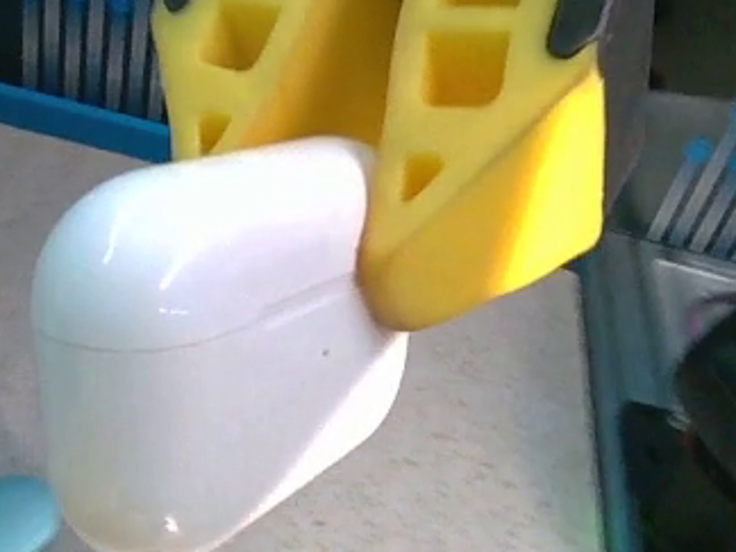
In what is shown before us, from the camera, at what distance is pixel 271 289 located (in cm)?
9.3

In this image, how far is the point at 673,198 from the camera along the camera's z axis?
0.717 metres

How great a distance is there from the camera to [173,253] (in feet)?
0.276

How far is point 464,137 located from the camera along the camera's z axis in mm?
104

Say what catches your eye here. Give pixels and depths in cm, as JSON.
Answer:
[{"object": "closed white charging case", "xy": [212, 350], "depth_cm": 8.8}]

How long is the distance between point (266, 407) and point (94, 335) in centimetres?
2.2

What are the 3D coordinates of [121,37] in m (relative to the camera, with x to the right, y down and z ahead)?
(-0.198, -0.192, 0.703)

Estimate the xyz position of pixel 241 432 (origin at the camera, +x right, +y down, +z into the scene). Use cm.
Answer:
(-1.4, 1.7, 9.4)

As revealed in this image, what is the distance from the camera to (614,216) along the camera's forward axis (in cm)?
73.3

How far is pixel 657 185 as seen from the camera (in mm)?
712

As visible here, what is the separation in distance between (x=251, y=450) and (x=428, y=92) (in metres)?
0.049

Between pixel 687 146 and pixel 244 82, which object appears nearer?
pixel 244 82

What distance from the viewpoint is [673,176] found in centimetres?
70.5

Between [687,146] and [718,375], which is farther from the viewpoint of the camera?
[687,146]

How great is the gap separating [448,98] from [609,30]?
21mm

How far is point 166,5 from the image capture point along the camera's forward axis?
0.124 metres

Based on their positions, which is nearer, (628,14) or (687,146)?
(628,14)

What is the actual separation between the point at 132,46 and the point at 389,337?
65.0 centimetres
